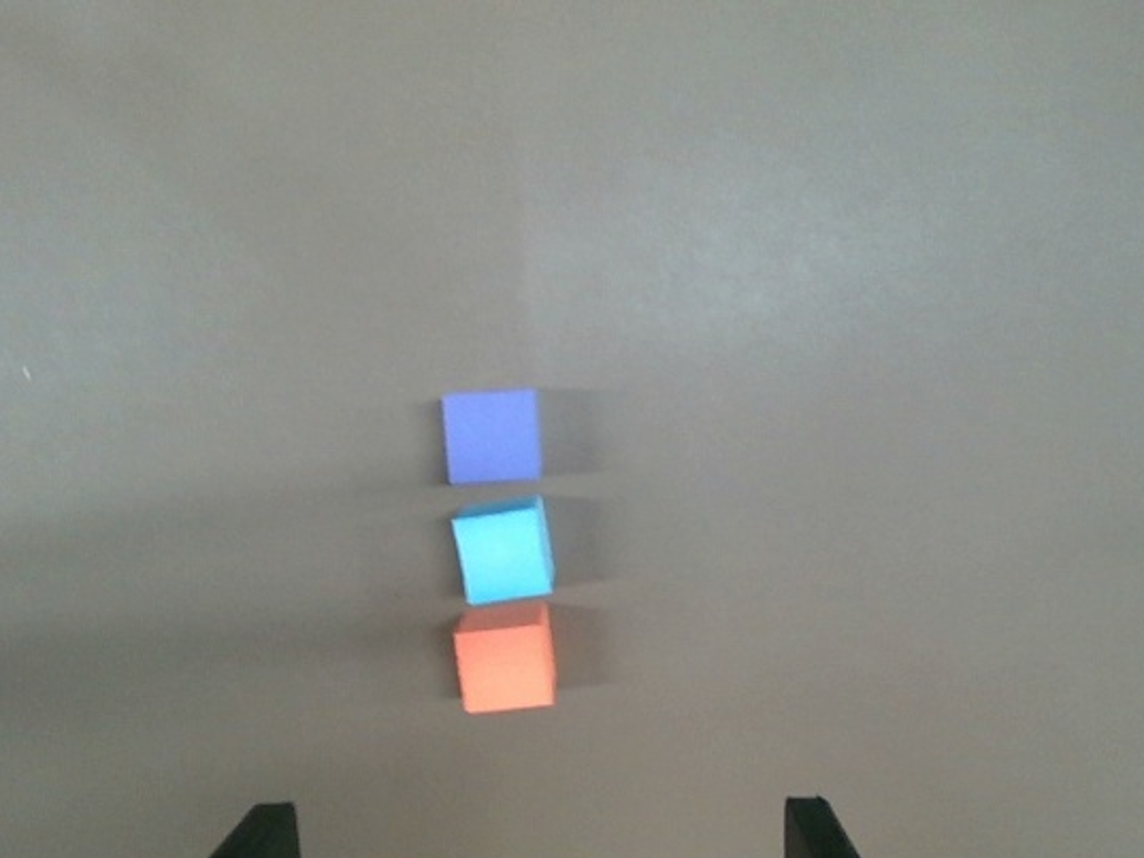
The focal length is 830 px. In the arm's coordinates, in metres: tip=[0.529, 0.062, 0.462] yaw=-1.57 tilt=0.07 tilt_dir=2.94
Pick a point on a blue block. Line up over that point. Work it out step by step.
Blue block: pixel (491, 424)
Where the gripper would land: (585, 481)
Offset right in the image ≈ -0.061 m
Offset up in the image ≈ 0.048 m
Image right, in the arm's axes = (cos(yaw), sin(yaw)) = (cos(-1.57), sin(-1.57)) = (0.001, -1.000)
Image up, in the arm's axes = (-sin(yaw), cos(yaw)) = (1.000, 0.001)
Move = offset right × image right + offset up × image up = -0.061 × (0.001, -1.000) + 0.048 × (1.000, 0.001) = (0.048, 0.061) m
New position = tip + move = (0.529, 0.062) + (0.048, 0.061) = (0.577, 0.123) m
Distance to move = √(0.048² + 0.061²) = 0.078 m
Lined up to begin with (within 0.02 m)? 0.078 ≥ 0.02, so no
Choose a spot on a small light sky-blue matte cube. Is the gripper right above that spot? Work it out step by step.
Small light sky-blue matte cube: pixel (499, 537)
Where the gripper would land: (585, 481)
Offset right in the image ≈ -0.059 m
Offset up in the image ≈ -0.031 m
Image right, in the arm's axes = (cos(yaw), sin(yaw)) = (cos(-1.57), sin(-1.57)) = (0.001, -1.000)
Image up, in the arm's axes = (-sin(yaw), cos(yaw)) = (1.000, 0.001)
Move = offset right × image right + offset up × image up = -0.059 × (0.001, -1.000) + (-0.031) × (1.000, 0.001) = (-0.031, 0.059) m
New position = tip + move = (0.529, 0.062) + (-0.031, 0.059) = (0.498, 0.121) m
Distance to move = √((-0.031)² + 0.059²) = 0.067 m
Lined up (within 0.02 m)? 0.067 ≥ 0.02, so no
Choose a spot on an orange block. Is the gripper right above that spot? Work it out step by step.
Orange block: pixel (503, 648)
Where the gripper would land: (585, 481)
Offset right in the image ≈ -0.057 m
Offset up in the image ≈ -0.110 m
Image right, in the arm's axes = (cos(yaw), sin(yaw)) = (cos(-1.57), sin(-1.57)) = (0.001, -1.000)
Image up, in the arm's axes = (-sin(yaw), cos(yaw)) = (1.000, 0.001)
Move = offset right × image right + offset up × image up = -0.057 × (0.001, -1.000) + (-0.110) × (1.000, 0.001) = (-0.110, 0.057) m
New position = tip + move = (0.529, 0.062) + (-0.110, 0.057) = (0.419, 0.119) m
Distance to move = √((-0.110)² + 0.057²) = 0.124 m
Lined up (within 0.02 m)? 0.124 ≥ 0.02, so no
